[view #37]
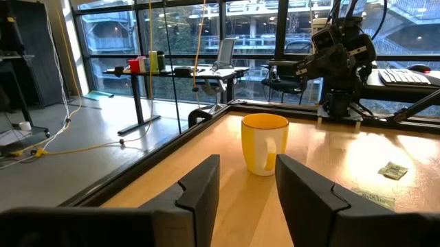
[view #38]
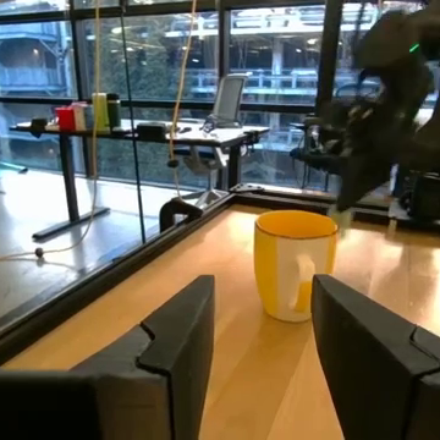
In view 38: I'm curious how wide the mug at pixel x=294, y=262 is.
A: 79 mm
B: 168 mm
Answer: A
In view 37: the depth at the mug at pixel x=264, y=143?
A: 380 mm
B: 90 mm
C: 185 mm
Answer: A
